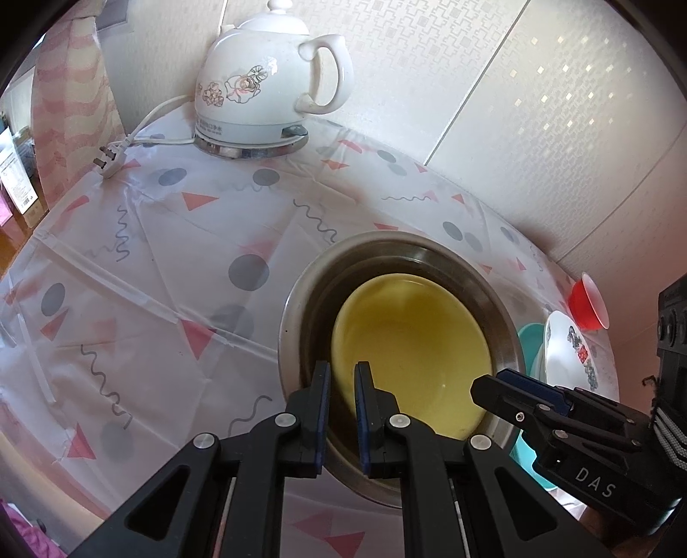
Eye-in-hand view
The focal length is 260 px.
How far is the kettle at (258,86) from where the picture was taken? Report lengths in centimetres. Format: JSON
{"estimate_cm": 18.1}
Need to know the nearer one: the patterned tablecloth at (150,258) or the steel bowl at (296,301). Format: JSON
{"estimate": "steel bowl"}
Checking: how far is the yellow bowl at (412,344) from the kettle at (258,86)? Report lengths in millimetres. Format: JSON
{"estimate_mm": 269}
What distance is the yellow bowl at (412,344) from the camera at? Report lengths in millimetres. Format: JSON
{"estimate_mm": 182}
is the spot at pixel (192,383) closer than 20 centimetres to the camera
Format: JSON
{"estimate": true}
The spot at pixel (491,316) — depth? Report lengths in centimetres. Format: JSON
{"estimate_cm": 17.6}
